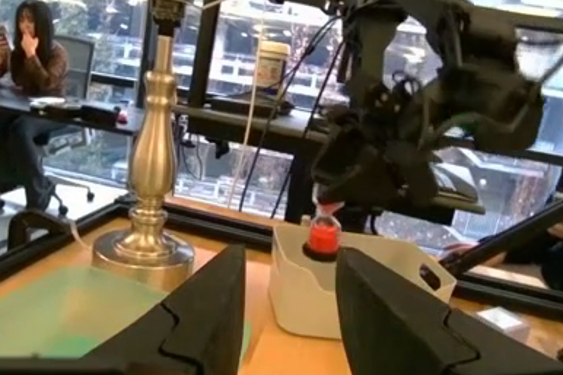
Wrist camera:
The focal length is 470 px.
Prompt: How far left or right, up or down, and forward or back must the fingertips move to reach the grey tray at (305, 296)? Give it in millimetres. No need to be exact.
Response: Right: 55 mm, down: 236 mm and forward: 346 mm.

